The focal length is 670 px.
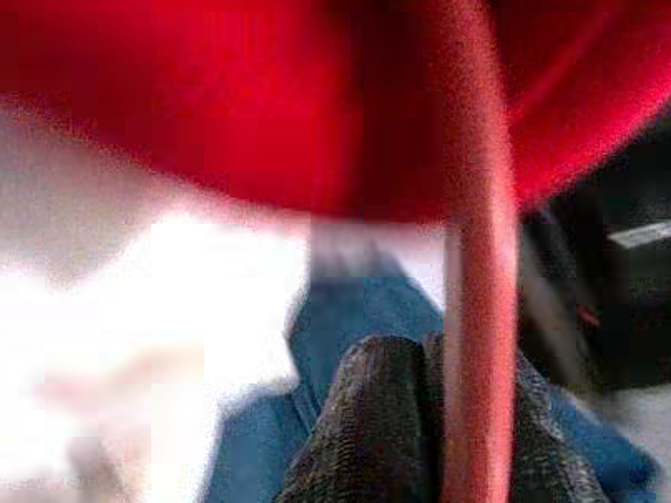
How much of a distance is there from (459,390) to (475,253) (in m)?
0.012

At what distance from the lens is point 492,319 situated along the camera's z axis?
0.183ft

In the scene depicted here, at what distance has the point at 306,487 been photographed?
0.209ft

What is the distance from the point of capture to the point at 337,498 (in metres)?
0.060

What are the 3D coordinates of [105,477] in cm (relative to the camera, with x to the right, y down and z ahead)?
(-6.7, 6.6, 19.4)

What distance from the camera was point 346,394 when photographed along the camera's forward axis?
0.073m

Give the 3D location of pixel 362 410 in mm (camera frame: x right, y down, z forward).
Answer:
(3, 17, 69)

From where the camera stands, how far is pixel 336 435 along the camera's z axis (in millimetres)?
67

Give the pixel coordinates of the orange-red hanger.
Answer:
(475, 339)

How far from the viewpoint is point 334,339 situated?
0.309 meters

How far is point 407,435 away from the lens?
6.7cm

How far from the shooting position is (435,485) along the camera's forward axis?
0.063 m
